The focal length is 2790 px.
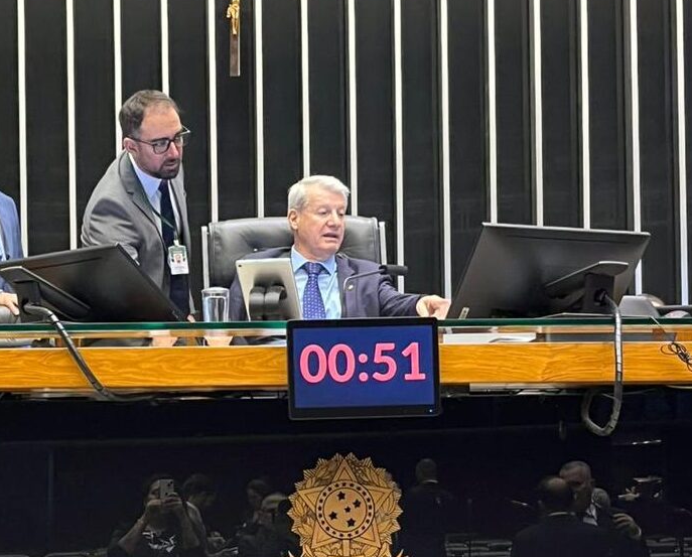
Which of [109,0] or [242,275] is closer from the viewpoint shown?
[242,275]

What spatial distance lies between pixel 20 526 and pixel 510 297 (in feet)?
3.16

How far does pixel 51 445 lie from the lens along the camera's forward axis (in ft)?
14.4

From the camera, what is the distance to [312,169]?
456 inches

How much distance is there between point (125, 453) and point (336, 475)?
0.33m

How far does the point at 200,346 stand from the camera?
13.5ft

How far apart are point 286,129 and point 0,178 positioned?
1202 millimetres

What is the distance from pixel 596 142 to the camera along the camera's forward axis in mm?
11566

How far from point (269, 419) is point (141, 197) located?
10.6 feet

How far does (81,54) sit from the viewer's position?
11.5 m

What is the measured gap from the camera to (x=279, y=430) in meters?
4.40

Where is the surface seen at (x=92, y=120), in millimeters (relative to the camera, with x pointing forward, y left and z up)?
(11502, 1047, 652)

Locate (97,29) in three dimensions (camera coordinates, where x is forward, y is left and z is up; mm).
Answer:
(11480, 1024, 1024)

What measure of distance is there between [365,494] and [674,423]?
0.52m

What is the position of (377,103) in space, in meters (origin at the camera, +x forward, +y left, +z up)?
(11.56, -0.13, 0.73)

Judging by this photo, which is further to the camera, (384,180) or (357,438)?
(384,180)

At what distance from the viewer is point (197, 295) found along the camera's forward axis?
11.4m

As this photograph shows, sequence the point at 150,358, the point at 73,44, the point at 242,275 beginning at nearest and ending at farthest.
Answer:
1. the point at 150,358
2. the point at 242,275
3. the point at 73,44

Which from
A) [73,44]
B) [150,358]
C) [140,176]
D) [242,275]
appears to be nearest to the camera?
[150,358]

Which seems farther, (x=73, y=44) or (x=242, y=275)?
(x=73, y=44)

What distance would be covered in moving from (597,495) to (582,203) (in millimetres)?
7162

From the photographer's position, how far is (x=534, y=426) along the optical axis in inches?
176

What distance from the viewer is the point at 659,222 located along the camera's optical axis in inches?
456
